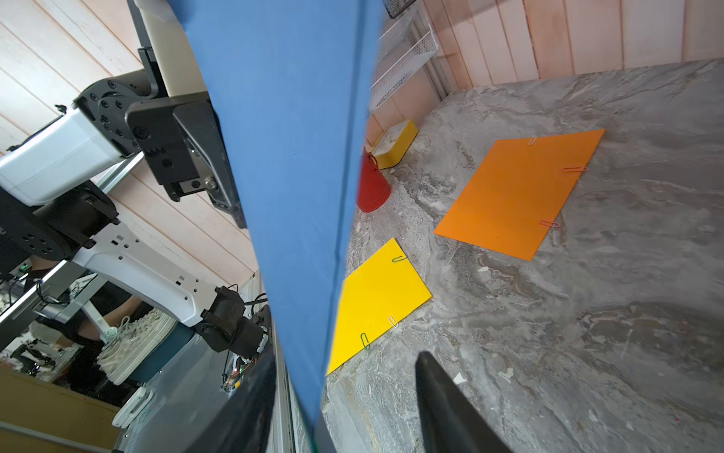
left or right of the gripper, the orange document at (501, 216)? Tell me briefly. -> Right for the orange document at (501, 216).
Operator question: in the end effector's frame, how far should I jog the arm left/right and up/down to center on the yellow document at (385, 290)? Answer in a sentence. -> It's 6.1 cm right and 19.3 cm down in the gripper's frame.
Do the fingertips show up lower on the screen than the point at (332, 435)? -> No.
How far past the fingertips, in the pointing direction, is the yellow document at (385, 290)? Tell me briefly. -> Roughly 26.9 cm ahead of the tips.
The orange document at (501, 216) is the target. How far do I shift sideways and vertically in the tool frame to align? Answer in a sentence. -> Move 22.2 cm right and 6.7 cm down.
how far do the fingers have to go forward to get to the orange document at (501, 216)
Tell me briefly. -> 27.3 cm from the fingertips.
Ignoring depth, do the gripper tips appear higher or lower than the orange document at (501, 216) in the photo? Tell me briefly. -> The gripper tips are lower in the photo.
